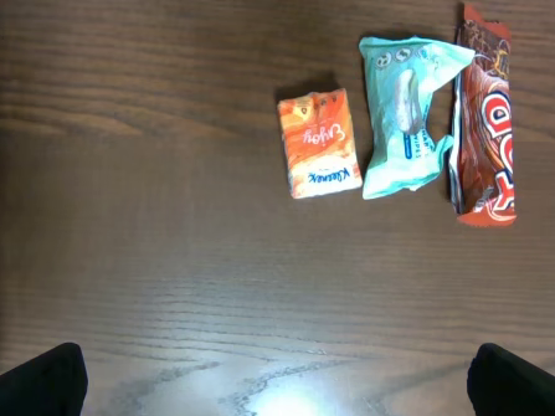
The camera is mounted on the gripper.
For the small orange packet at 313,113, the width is five centimetres.
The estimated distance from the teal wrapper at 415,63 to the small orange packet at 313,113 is eight centimetres.
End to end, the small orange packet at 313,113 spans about seven centimetres.
